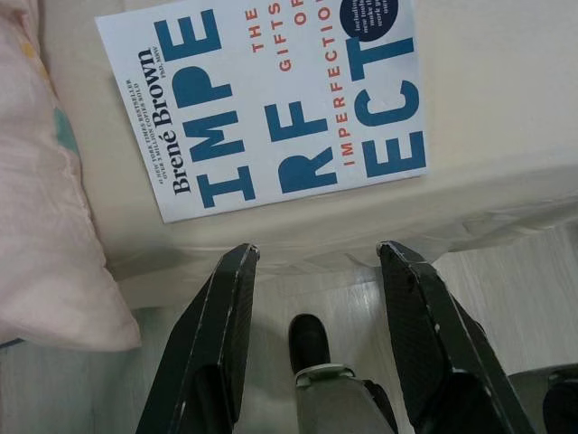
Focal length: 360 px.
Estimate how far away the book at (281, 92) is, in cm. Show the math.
Actual span ≈ 20.3 cm
Opposite edges: (130, 120), (418, 67)
Apparent span = √((418 - 130)² + (120 - 67)²) = 293 px
Distance = focal length × actual span / apparent span = 360 × 20.3 / 293 = 24.9 cm
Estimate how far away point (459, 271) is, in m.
0.718
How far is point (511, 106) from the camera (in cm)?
26.3
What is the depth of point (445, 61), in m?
0.269
